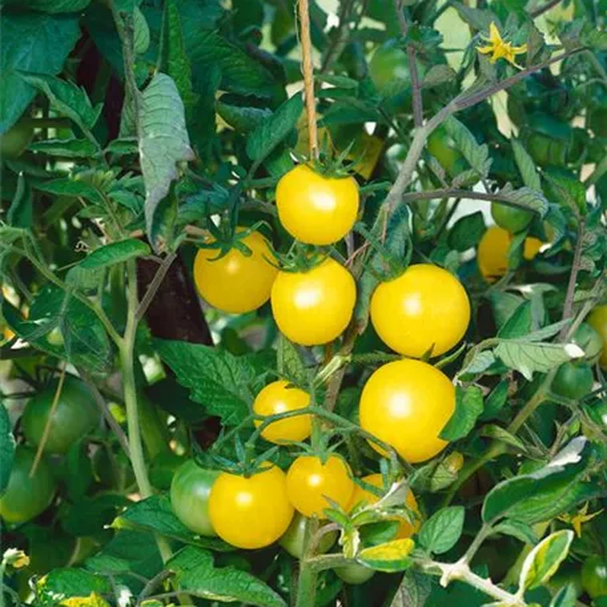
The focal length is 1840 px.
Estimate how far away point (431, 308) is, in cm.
61.1
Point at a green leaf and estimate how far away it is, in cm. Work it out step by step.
Location: (161, 141)
Endpoints: (155, 248), (165, 75)
Size in the image = √((165 - 155)² + (248 - 75)²) = 173 px
Actual size ≈ 5.4 cm
Depth = focal length · actual size / size in the image = 1840 · 5.4 / 173 = 57.4 cm
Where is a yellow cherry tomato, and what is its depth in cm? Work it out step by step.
Location: (407, 407)
Endpoints: (394, 362), (423, 461)
Size in the image = √((423 - 394)² + (461 - 362)²) = 103 px
Actual size ≈ 3.4 cm
Depth = focal length · actual size / size in the image = 1840 · 3.4 / 103 = 60.7 cm
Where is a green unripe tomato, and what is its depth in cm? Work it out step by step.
Location: (61, 417)
Endpoints: (27, 438), (91, 394)
Size in the image = √((91 - 27)² + (438 - 394)²) = 78 px
Actual size ≈ 3.3 cm
Depth = focal length · actual size / size in the image = 1840 · 3.3 / 78 = 77.8 cm
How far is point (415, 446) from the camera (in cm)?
61.3
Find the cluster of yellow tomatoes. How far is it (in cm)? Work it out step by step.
Location: (320, 322)
Endpoints: (290, 533), (352, 179)
Size in the image = √((352 - 290)² + (533 - 179)²) = 359 px
Actual size ≈ 12.0 cm
Depth = focal length · actual size / size in the image = 1840 · 12.0 / 359 = 61.5 cm
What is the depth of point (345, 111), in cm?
75.6
